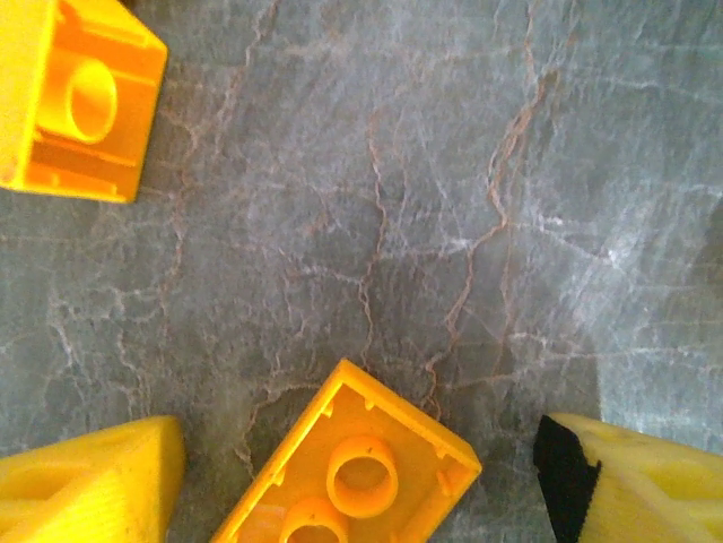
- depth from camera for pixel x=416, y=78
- about 8.7 centimetres
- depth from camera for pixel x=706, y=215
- about 8.9 centimetres
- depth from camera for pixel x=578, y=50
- about 8.6 centimetres
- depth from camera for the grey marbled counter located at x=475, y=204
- about 8.9 centimetres
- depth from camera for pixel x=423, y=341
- about 9.2 centimetres
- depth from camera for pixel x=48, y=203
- about 9.0 centimetres
